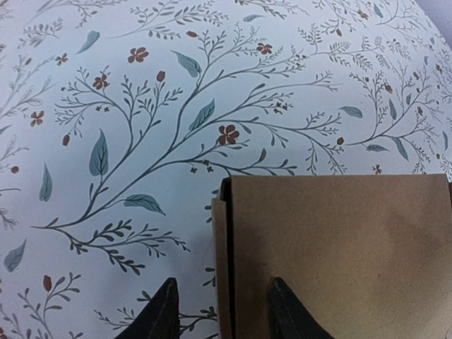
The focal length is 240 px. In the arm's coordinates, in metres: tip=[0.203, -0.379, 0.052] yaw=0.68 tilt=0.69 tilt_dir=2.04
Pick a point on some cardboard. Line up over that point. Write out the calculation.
Cardboard: at (360, 245)
Spot straight below the gripper: (224, 290)
Offset right in the picture: about 0.072 m
Offset up in the picture: about 0.015 m
Picture right, in the arm's axes = (cos(yaw), sin(yaw)) = (cos(0.68), sin(0.68)) = (0.778, 0.629)
Picture up, in the arm's axes = (-sin(yaw), cos(yaw)) = (-0.629, 0.778)
Move = offset right * picture right + offset up * picture up = 0.072 * (0.778, 0.629) + 0.015 * (-0.629, 0.778) = (0.047, 0.057) m
New position = tip + move = (0.203, -0.379) + (0.047, 0.057) = (0.250, -0.322) m
Distance to move = sqrt(0.047^2 + 0.057^2) = 0.074 m
Lined up before moving (within 0.02 m)? 0.074 >= 0.02, so no
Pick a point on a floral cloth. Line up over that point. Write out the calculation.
Floral cloth: at (137, 102)
Spot straight below the gripper: (224, 290)
Offset right in the picture: about -0.053 m
Offset up in the picture: about 0.110 m
Picture right, in the arm's axes = (cos(yaw), sin(yaw)) = (cos(0.68), sin(0.68)) = (0.778, 0.629)
Picture up, in the arm's axes = (-sin(yaw), cos(yaw)) = (-0.629, 0.778)
Move = offset right * picture right + offset up * picture up = -0.053 * (0.778, 0.629) + 0.110 * (-0.629, 0.778) = (-0.110, 0.052) m
New position = tip + move = (0.203, -0.379) + (-0.110, 0.052) = (0.093, -0.327) m
Distance to move = sqrt((-0.110)^2 + 0.052^2) = 0.122 m
Lined up before moving (within 0.02 m)? 0.122 >= 0.02, so no
